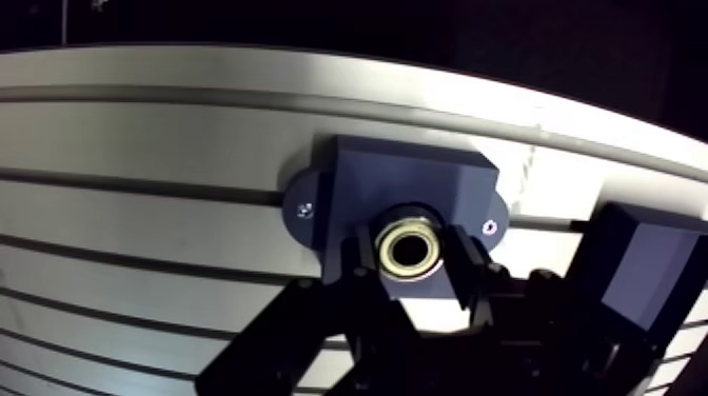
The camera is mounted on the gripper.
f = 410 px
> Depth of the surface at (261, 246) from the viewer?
Roughly 0.215 m from the viewpoint.
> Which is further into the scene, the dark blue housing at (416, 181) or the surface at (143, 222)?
That would be the surface at (143, 222).
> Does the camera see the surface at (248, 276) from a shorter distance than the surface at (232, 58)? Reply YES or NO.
NO.
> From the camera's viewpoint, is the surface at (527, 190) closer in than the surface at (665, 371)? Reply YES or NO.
YES.
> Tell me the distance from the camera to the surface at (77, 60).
That's 0.165 m.
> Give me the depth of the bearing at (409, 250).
The bearing at (409, 250) sits about 0.183 m away.
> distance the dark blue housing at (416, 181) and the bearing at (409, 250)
It comes to 0.032 m.
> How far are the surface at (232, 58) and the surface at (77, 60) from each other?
Looks like 0.085 m.
